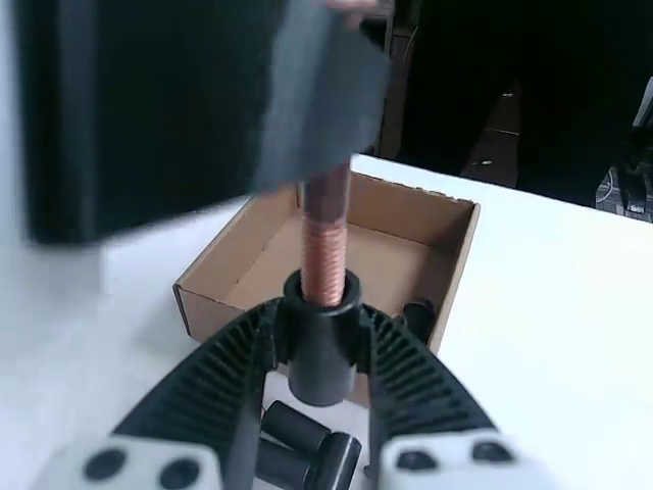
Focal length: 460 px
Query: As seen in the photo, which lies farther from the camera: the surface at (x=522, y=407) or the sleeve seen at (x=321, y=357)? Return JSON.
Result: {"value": "surface at (x=522, y=407)"}
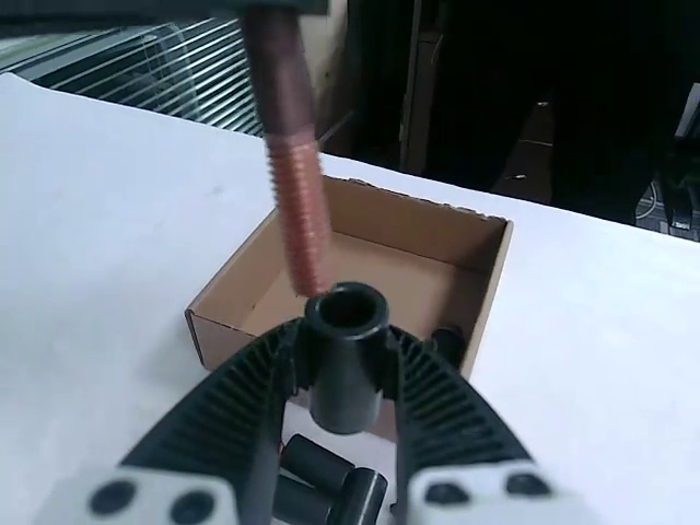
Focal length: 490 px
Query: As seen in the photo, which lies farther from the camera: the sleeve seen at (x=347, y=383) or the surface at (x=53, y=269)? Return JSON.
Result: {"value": "surface at (x=53, y=269)"}
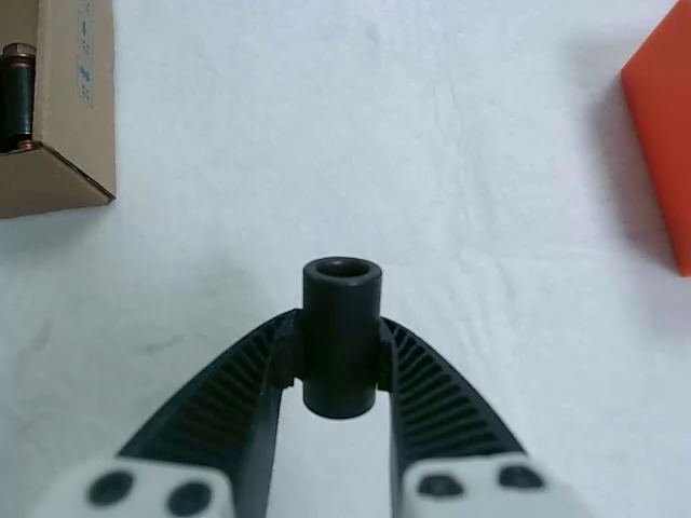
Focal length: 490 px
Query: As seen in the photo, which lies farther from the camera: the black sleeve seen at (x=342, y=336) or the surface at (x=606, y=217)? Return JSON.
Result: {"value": "surface at (x=606, y=217)"}
